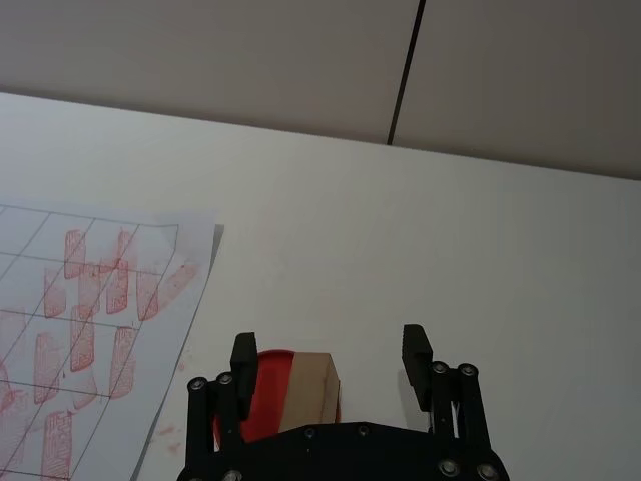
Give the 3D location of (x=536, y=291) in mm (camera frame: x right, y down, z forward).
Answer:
(147, 34, 266)

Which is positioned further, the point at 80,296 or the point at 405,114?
the point at 405,114

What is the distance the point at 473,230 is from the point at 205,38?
252 millimetres

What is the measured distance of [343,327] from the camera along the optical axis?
0.246 m

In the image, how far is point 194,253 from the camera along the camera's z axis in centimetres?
26.8

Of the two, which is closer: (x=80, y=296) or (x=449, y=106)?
(x=80, y=296)

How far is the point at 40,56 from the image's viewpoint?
33.7cm

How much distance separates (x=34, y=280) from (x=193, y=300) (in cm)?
10.4

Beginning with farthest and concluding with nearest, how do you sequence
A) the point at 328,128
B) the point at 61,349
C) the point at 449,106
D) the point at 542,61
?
1. the point at 328,128
2. the point at 449,106
3. the point at 542,61
4. the point at 61,349

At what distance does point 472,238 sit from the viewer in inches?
11.32

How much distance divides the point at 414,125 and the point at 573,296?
175 millimetres

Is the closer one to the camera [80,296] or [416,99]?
[80,296]

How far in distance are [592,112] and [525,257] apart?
0.123m

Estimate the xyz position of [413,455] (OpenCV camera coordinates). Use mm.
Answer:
(25, 57, 105)

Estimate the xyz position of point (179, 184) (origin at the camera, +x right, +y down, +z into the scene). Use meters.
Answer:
(-0.107, -0.043, 0.300)

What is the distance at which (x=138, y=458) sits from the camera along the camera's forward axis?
200 millimetres

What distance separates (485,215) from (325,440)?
0.237m

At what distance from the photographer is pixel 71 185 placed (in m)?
0.294

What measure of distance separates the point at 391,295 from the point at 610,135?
0.220 metres

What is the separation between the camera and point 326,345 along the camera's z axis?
0.239 m

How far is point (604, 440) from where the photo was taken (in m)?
0.213

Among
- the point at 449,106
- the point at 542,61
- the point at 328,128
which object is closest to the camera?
the point at 542,61

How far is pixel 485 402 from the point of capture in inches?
8.73
